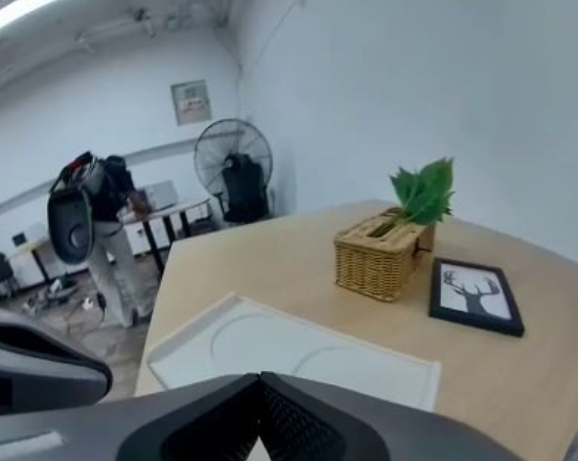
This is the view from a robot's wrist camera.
Judging from the image, how far is the spot at (260, 243) from the box at (283, 346)? No need to be exact.
51 centimetres
Need depth of the box at (283, 346) from the camera. No need to be exact.
20 centimetres
does the spot at (376, 78) sit closer to the lens than the spot at (323, 72) does
yes
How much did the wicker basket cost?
Can't tell from the photo.
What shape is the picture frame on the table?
Rectangular.
how far apart the spot at (339, 402) and the spot at (182, 134)
No need to be exact.
320 centimetres
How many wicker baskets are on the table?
One.
